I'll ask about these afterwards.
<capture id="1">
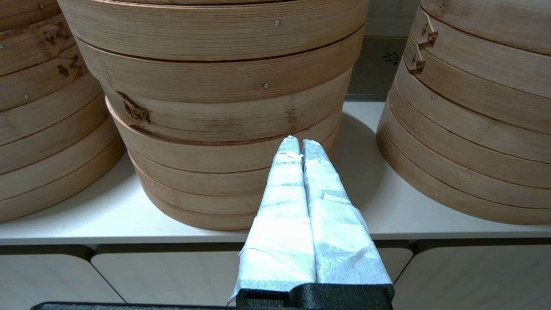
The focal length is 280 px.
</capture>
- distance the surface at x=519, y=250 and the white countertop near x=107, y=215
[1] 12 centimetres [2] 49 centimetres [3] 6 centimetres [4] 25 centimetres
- [2] 49 centimetres
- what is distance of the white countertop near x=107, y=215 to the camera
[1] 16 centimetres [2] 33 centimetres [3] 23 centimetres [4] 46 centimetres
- [2] 33 centimetres
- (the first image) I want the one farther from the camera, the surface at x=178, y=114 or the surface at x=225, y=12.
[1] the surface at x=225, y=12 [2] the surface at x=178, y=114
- [2] the surface at x=178, y=114
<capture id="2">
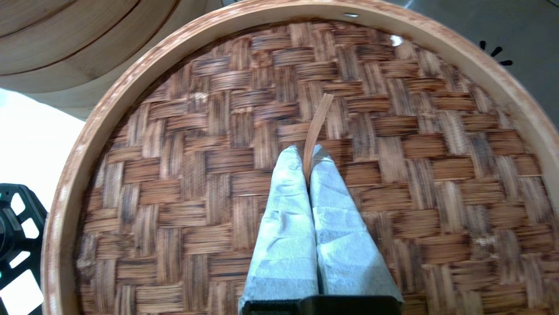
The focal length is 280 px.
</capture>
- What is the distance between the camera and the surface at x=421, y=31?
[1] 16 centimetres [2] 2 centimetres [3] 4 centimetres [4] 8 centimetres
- [1] 16 centimetres
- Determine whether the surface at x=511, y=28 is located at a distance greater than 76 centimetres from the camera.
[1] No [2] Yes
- [1] No
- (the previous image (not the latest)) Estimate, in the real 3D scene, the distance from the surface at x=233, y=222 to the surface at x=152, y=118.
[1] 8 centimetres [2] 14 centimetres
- [2] 14 centimetres
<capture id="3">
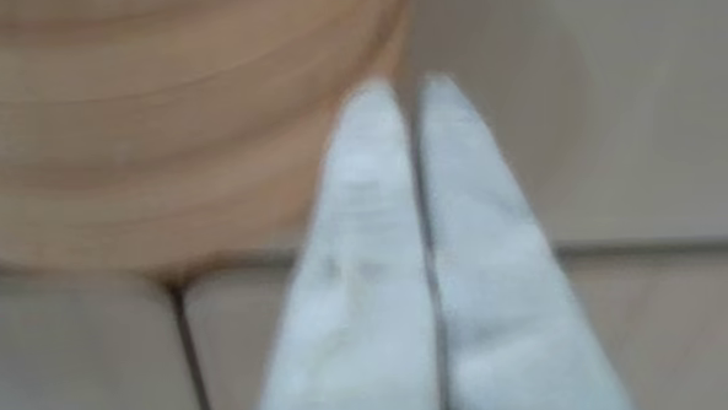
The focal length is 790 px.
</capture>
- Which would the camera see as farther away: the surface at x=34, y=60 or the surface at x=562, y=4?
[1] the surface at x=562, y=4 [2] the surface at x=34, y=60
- [1] the surface at x=562, y=4
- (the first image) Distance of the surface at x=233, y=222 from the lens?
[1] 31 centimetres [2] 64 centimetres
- [1] 31 centimetres
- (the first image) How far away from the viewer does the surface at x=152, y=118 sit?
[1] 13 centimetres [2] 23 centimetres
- [2] 23 centimetres
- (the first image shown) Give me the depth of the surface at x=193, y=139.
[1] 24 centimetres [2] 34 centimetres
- [1] 24 centimetres
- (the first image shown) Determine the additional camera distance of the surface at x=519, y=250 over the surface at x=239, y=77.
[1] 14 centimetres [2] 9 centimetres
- [1] 14 centimetres
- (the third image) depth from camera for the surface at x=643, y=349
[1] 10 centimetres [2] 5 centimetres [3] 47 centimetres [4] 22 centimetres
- [3] 47 centimetres
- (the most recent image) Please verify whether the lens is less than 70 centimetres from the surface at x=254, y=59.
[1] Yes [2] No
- [1] Yes
